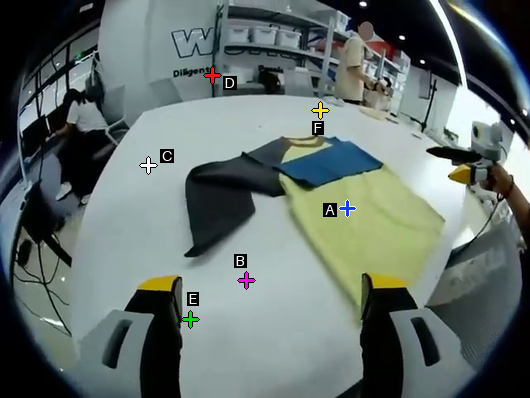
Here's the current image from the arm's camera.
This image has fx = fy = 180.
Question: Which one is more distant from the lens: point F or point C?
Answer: point F

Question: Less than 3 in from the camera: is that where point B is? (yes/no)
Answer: no

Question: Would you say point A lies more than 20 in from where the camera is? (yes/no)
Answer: no

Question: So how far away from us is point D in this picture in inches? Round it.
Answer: 77 in

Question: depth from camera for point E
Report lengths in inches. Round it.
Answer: 5 in

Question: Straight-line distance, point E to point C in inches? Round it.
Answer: 13 in

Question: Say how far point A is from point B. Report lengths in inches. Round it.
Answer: 8 in

